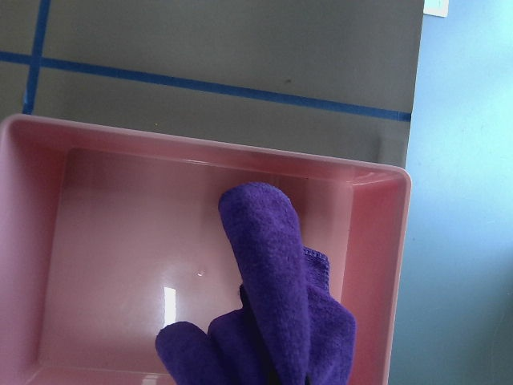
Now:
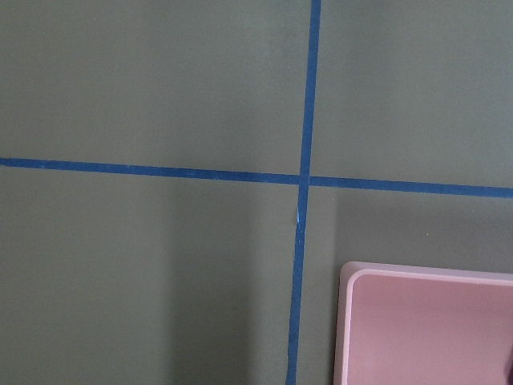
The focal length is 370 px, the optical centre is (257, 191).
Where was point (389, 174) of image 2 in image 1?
[123, 63]
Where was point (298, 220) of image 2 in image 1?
[26, 101]
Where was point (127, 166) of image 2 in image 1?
out of view
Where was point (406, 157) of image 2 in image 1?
[140, 48]
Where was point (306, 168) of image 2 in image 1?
[38, 49]
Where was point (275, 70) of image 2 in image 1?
out of view
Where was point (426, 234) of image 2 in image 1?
[153, 123]
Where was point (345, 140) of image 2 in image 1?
[80, 25]
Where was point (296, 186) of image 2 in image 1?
[27, 66]
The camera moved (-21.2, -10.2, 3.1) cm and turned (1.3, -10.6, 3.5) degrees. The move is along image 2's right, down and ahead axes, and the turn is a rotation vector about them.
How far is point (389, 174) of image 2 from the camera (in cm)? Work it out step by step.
Same point in image 1: (123, 63)
Lens distortion: small
Corrected for the turn = (123, 63) rotated by (-1.3, 10.6, -3.5) degrees = (190, 84)
Parallax in x = 190 - 389 = -199 px
Pixels from centre = 190 - 257 = -67 px
Depth = (focal length · move right - pixels from centre · move ahead) / parallax = (370 · (-21.2) - (-67) · 3.1) / (-199) = (-7844 - (-207.7)) / (-199) = -7636.3 / (-199) = 38.4 cm
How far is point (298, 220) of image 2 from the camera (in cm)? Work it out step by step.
Same point in image 1: (26, 101)
Lens distortion: small
Corrected for the turn = (26, 101) rotated by (-1.3, 10.6, -3.5) degrees = (109, 128)
Parallax in x = 109 - 298 = -189 px
Pixels from centre = 109 - 257 = -148 px
Depth = (focal length · move right - pixels from centre · move ahead) / parallax = (370 · (-21.2) - (-148) · 3.1) / (-189) = (-7844 - (-458.8)) / (-189) = -7385.2 / (-189) = 39.1 cm
